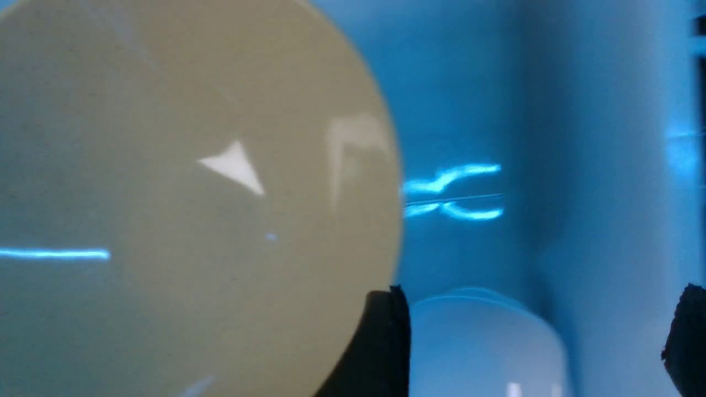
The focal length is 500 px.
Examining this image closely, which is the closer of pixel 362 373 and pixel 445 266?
pixel 362 373

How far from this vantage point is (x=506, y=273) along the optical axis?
38.6 cm

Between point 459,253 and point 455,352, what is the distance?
87 millimetres

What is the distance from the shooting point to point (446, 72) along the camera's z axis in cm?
40.2

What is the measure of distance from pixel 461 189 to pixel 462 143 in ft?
0.122

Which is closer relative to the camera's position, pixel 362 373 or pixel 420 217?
pixel 362 373

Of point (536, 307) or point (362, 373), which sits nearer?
point (362, 373)

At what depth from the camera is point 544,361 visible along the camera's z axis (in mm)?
319

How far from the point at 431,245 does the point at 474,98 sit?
123 millimetres

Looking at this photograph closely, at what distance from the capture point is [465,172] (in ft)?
1.299

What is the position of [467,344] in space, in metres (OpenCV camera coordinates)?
(0.074, 0.092, 0.327)

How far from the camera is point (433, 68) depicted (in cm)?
40.3

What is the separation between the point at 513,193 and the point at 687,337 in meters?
0.286

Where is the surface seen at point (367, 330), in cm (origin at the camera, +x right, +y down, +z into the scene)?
(0.3, 2.5, 9.7)

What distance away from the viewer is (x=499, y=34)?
15.67 inches

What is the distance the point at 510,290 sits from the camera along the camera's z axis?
1.261 feet

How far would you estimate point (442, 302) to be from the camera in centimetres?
32.5
